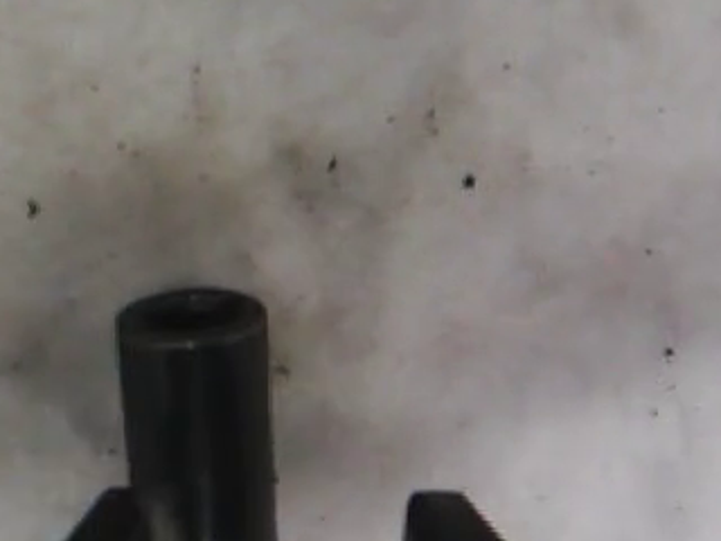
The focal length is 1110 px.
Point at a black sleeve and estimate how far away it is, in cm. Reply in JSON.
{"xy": [199, 440], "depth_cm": 12.6}
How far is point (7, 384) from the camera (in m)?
0.133
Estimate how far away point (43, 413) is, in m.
0.135
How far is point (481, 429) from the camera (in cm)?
15.6
